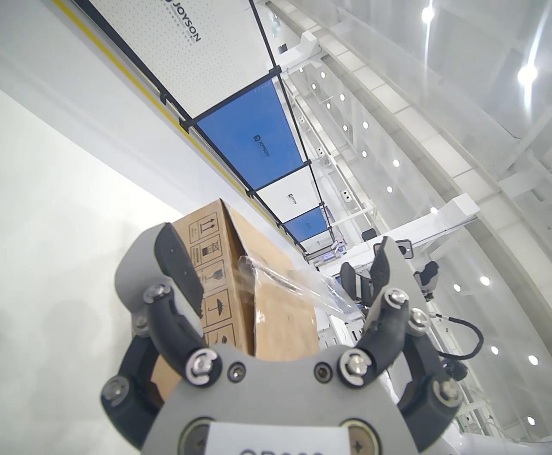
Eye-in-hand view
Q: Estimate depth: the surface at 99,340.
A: Roughly 21.9 cm from the viewpoint.
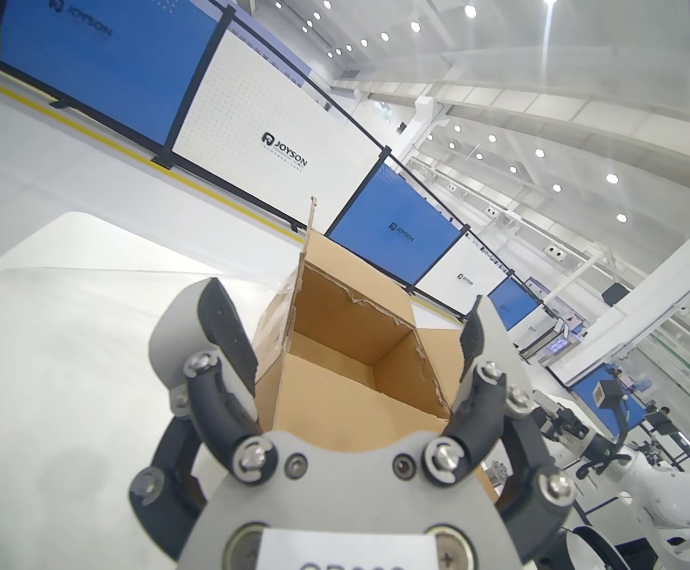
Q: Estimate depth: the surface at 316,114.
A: Roughly 203.0 cm from the viewpoint.
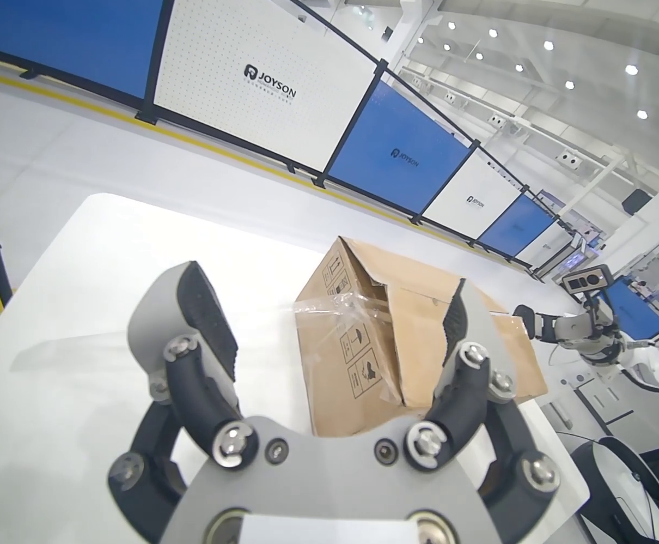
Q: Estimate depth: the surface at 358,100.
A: Roughly 216.1 cm from the viewpoint.
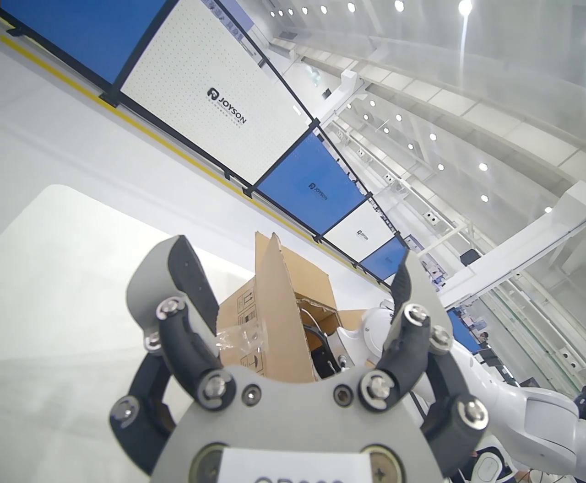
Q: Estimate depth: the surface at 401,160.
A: Roughly 941.6 cm from the viewpoint.
